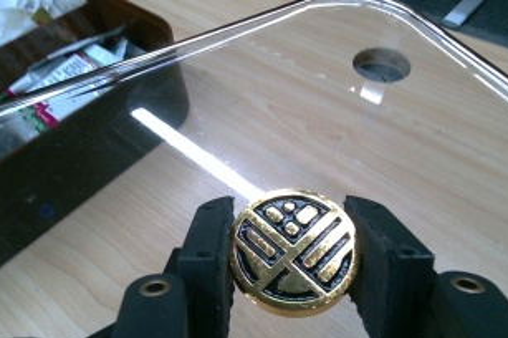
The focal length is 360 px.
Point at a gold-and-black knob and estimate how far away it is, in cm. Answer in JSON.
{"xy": [297, 252], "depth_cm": 8.3}
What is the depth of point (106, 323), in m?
0.203
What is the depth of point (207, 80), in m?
0.316
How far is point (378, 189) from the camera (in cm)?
24.5
